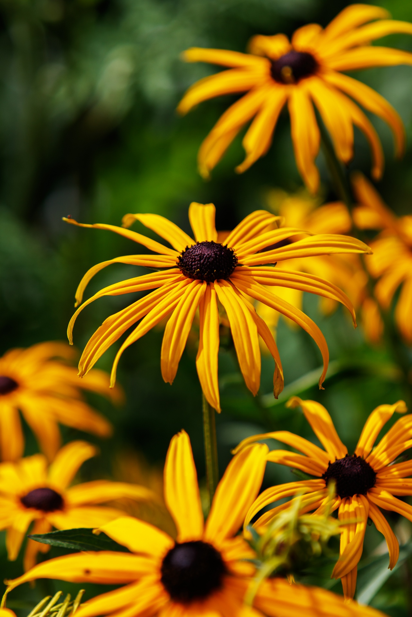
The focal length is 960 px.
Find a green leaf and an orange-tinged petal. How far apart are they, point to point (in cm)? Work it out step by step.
Green leaf: at (79, 540), depth ≈ 24.3 cm
Orange-tinged petal: at (89, 569), depth ≈ 22.7 cm
Gap across the image ≈ 0.5 cm
Depth gap = 24.3 - 22.7 = 1.6 cm
Total distance = √(gap across the image² + depth gap²) = √(0.5² + 1.6²) = 1.7 cm
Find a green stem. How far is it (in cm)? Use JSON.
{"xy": [210, 447], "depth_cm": 26.5}
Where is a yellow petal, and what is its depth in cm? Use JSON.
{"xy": [209, 347], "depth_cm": 24.9}
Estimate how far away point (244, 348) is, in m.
0.247
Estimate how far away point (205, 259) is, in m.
0.265
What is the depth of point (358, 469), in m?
0.247
